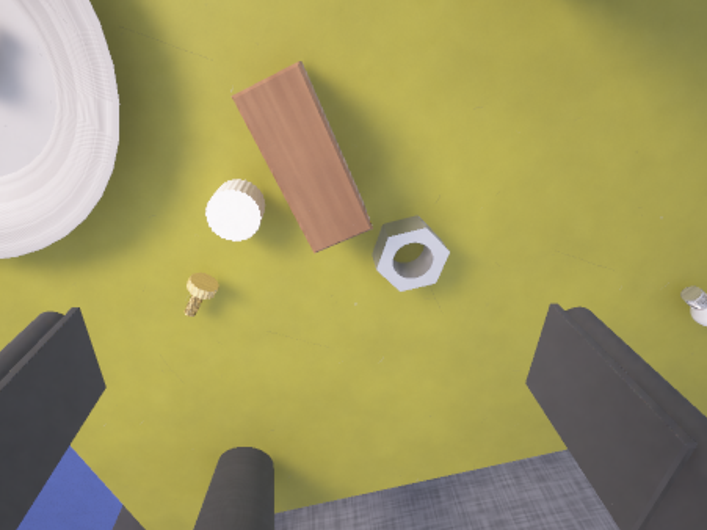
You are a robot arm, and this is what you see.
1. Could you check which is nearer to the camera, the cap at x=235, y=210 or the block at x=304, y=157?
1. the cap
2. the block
2.
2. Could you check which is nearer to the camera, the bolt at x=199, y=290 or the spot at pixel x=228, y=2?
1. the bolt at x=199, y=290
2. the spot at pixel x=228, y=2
2.
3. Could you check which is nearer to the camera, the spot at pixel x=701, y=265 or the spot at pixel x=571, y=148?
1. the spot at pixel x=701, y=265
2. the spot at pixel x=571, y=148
2.
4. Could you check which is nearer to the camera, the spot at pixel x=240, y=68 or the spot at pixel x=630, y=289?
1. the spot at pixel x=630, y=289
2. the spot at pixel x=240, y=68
2.
